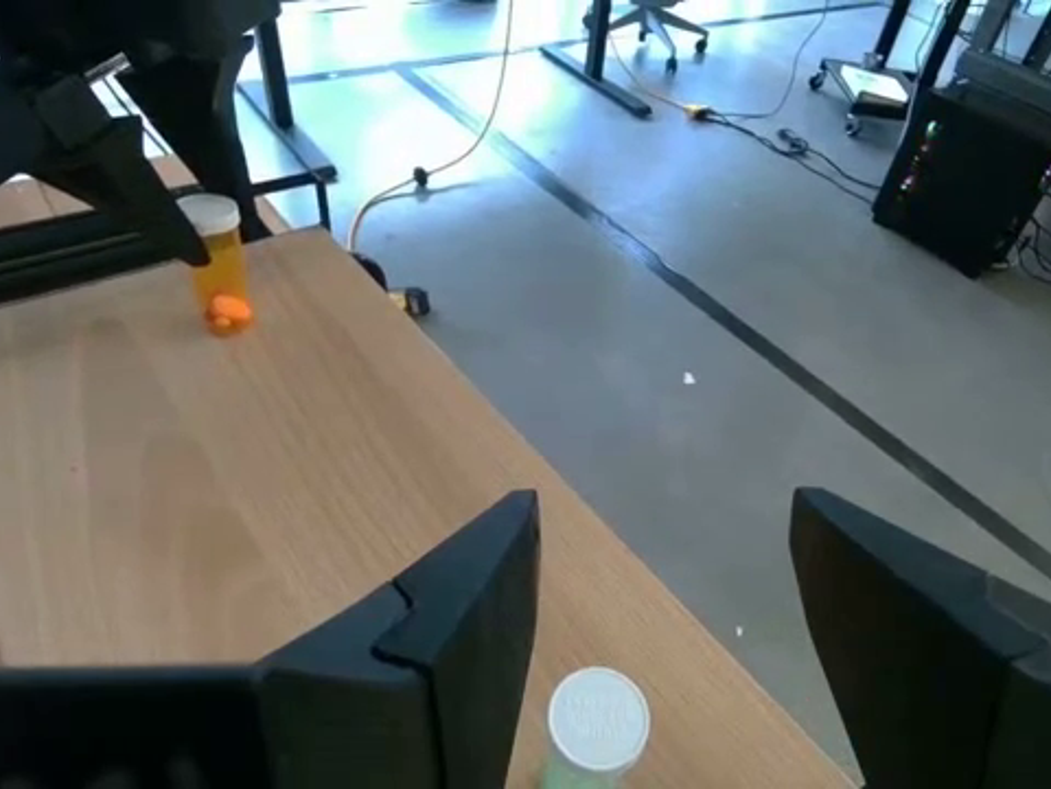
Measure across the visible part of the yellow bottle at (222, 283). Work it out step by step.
Real span ≈ 6.5 cm
Endpoints: (206, 194), (231, 332)
Span in the image = √((231 − 206)² + (332 − 194)²) = 140 px
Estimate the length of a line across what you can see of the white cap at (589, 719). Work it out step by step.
Real span ≈ 2.6 cm
Endpoints: (548, 719), (649, 719)
Span in the image = 649 − 548 = 101 px
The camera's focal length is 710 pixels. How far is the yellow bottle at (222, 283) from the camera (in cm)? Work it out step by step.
Distance from the camera = focal length × real span ÷ span in the image = 710 × 6.5 ÷ 140 = 33.0 cm
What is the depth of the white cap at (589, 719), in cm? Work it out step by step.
Distance from the camera = focal length × real span ÷ span in the image = 710 × 2.6 ÷ 101 = 18.3 cm
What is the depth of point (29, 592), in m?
0.241
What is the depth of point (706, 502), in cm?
159.8
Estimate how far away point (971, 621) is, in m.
0.065
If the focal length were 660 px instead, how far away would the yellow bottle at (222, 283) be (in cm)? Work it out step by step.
Distance from the camera = focal length × real span ÷ span in the image = 660 × 6.5 ÷ 140 = 30.6 cm
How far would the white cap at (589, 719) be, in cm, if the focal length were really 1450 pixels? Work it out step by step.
Distance from the camera = focal length × real span ÷ span in the image = 1450 × 2.6 ÷ 101 = 37.3 cm
